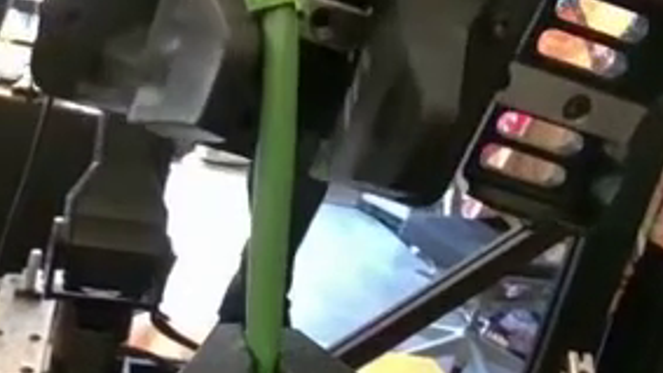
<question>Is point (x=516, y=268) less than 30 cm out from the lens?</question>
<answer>No.</answer>
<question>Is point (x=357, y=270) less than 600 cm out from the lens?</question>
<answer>Yes.</answer>
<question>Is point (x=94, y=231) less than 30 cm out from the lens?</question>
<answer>No.</answer>
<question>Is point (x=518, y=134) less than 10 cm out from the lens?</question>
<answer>No.</answer>
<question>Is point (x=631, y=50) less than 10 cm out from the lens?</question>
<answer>No.</answer>
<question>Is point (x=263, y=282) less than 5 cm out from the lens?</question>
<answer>No.</answer>
